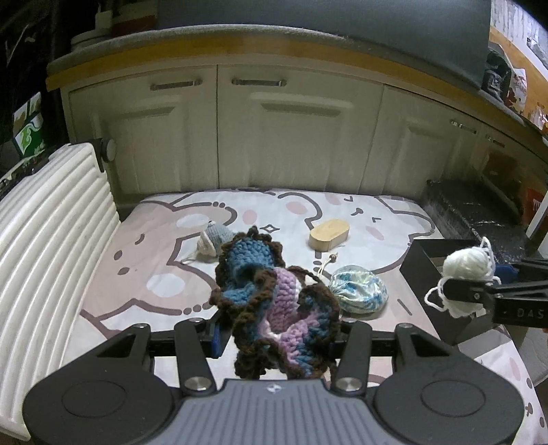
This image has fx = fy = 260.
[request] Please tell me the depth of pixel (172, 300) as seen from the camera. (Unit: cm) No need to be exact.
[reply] 34 cm.
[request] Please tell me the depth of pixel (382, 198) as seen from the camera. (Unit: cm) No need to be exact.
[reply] 60 cm.
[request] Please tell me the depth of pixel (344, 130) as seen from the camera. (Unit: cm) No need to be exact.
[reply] 50 cm.
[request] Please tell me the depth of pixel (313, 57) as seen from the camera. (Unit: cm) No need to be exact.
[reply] 36 cm.
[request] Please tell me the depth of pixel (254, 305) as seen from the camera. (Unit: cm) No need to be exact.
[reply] 11 cm.
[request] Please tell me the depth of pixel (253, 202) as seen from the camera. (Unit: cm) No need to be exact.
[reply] 53 cm.
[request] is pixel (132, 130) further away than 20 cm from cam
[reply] Yes.
